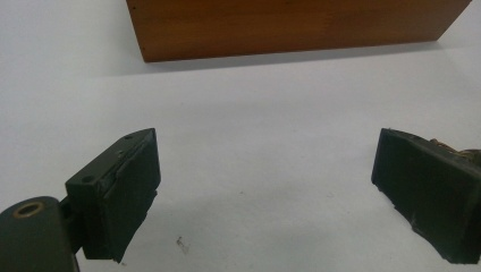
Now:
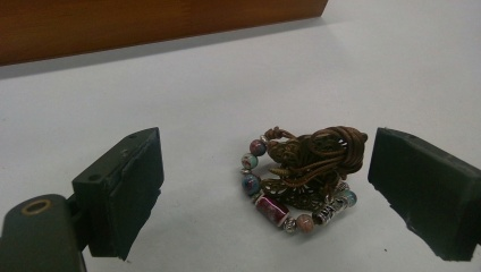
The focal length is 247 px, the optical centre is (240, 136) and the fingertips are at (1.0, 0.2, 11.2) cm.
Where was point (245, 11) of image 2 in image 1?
[372, 32]
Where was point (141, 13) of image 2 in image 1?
[290, 26]
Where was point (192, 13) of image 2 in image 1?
[329, 29]
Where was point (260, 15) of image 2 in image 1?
[383, 36]
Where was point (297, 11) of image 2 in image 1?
[417, 35]
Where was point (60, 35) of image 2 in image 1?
[223, 39]
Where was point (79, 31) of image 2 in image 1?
[238, 37]
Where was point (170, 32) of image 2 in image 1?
[305, 44]
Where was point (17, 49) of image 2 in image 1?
[189, 48]
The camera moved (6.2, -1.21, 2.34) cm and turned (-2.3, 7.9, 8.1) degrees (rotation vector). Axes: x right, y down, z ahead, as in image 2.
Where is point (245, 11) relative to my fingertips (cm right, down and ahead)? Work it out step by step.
In image 1: (372, 32)
Lens distortion: small
Without the rotation = (372, 32) rotated by (2.3, -7.9, -8.1) degrees = (317, 12)
Parallax in x = 317 − 245 = 72 px
Pixels from centre = 317 − 240 = 77 px
Depth = (focal length × move right − pixels from centre × move ahead) ÷ parallax = (247 × 6.2 − 77 × 2.34) ÷ 72 = (1531.4 − 180.18) ÷ 72 = 1351.22 ÷ 72 = 18.8 cm
Right of the camera = (x − centre x) × depth ÷ focal length = (245 − 240) × 18.8 ÷ 247 = 0.4 cm
Down from the camera = (y − centre y) × depth ÷ focal length = (11 − 136) × 18.8 ÷ 247 = -9.5 cm
Offset = (right, down, depth) − fingertips = (0.4, -9.5, 18.8) − (1.0, 0.2, 11.2) = (-0.6, -9.7, 7.6) cm
Would the fingertips close on that exact spot? no
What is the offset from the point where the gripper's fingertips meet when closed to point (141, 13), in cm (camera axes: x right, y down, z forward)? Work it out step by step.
In image 1: (290, 26)
Lens distortion: small
Without the rotation = (290, 26) rotated by (2.3, -7.9, -8.1) degrees = (239, 12)
Parallax in x = 239 − 141 = 98 px
Pixels from centre = 239 − 240 = -1 px
Depth = (focal length × move right − pixels from centre × move ahead) ÷ parallax = (247 × 6.2 − (-1) × 2.34) ÷ 98 = (1531.4 − (-2.34)) ÷ 98 = 1533.74 ÷ 98 = 15.7 cm
Right of the camera = (x − centre x) × depth ÷ focal length = (141 − 240) × 15.7 ÷ 247 = -6.3 cm
Down from the camera = (y − centre y) × depth ÷ focal length = (13 − 136) × 15.7 ÷ 247 = -7.8 cm
Offset = (right, down, depth) − fingertips = (-6.3, -7.8, 15.7) − (1.0, 0.2, 11.2) = (-7.3, -8.0, 4.5) cm
Would the fingertips close on that exact spot? no
